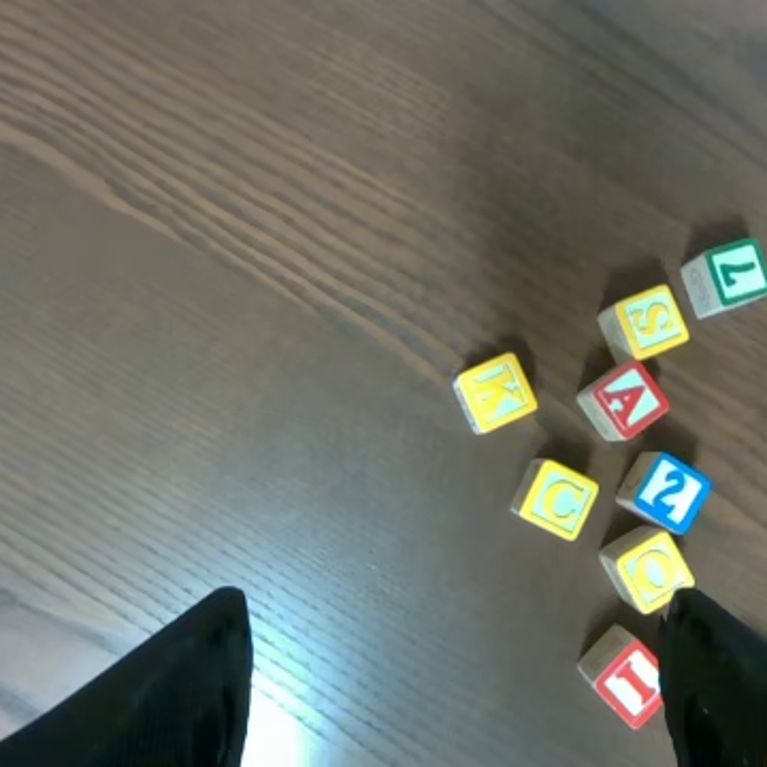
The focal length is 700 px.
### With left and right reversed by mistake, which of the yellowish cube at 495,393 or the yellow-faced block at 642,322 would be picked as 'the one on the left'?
the yellow-faced block

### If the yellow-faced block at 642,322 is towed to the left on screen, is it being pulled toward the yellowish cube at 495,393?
yes

